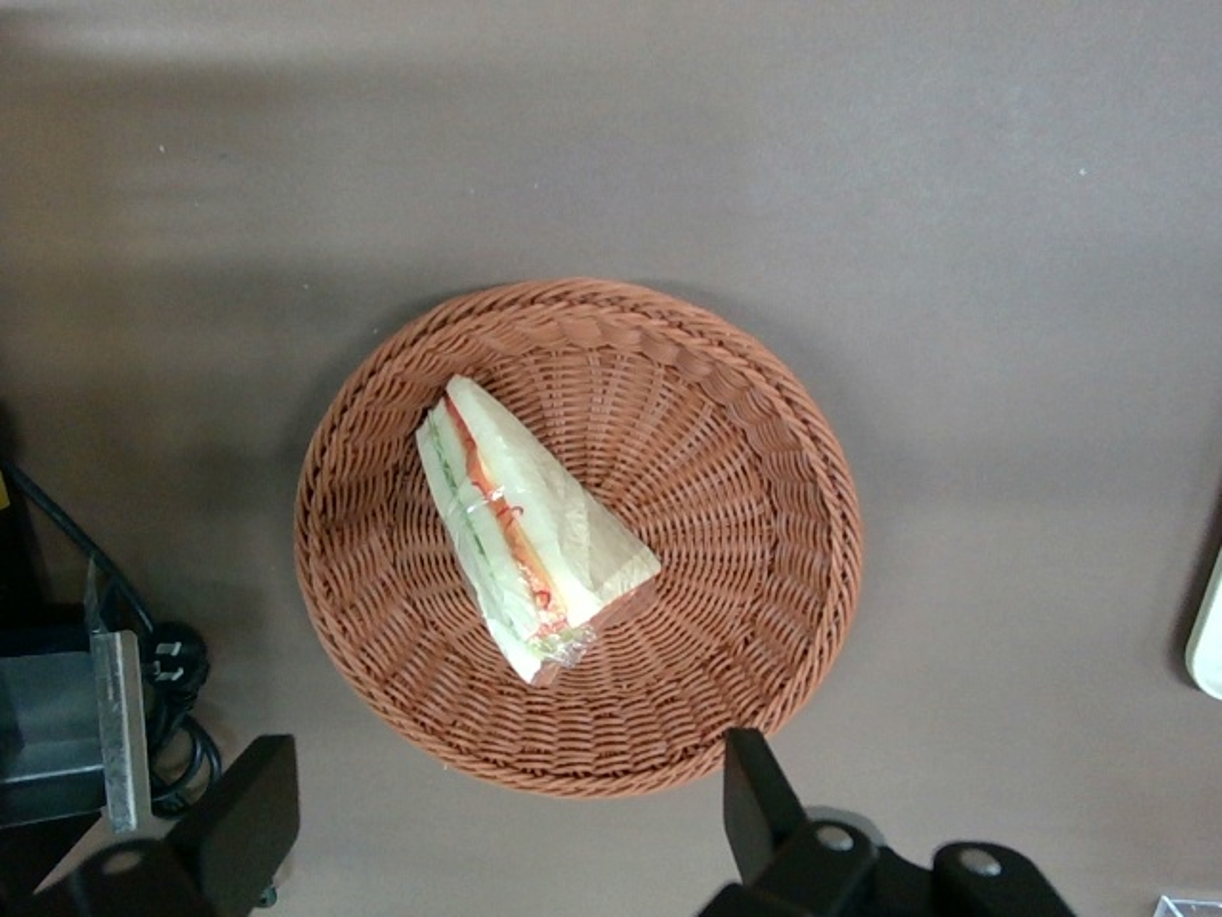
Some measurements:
1. Hmm, which would you say is smaller in real life, the sandwich or the reddish-brown wicker basket near x=762, y=574?
1: the reddish-brown wicker basket
2: the sandwich
2
2. I need the reddish-brown wicker basket near x=762, y=574 at the sandwich. Do I move it left or right in the picture?
1: left
2: right
1
